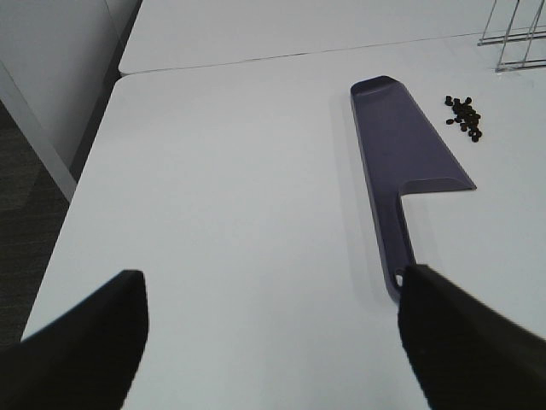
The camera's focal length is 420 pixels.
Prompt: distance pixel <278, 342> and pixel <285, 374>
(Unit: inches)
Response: The direct distance between pixel <278, 342> and pixel <285, 374> works out to 1.1 inches.

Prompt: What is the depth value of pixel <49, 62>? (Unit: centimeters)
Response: From the viewpoint of this photo, pixel <49, 62> is 58.1 centimeters away.

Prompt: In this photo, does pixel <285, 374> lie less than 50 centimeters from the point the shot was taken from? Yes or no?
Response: Yes

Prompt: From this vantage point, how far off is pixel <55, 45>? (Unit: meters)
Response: The estimated depth of pixel <55, 45> from the camera is 0.599 meters.

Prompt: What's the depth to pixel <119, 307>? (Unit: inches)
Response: Pixel <119, 307> appears at a camera distance of 3.9 inches.

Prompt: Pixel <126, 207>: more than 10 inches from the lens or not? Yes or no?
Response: Yes

